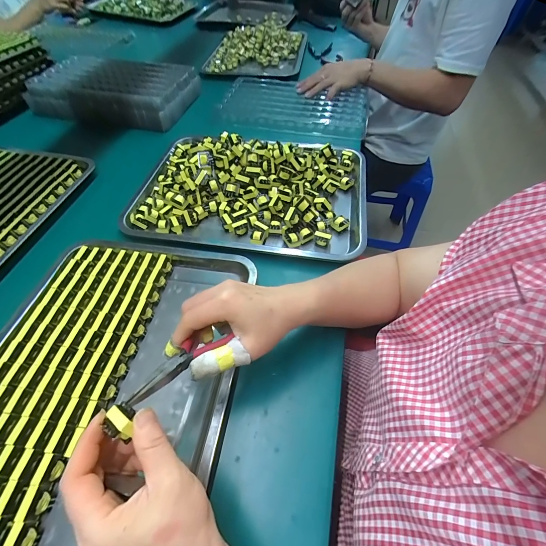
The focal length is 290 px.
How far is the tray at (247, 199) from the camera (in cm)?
48.6
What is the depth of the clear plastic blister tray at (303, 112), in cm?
69.6
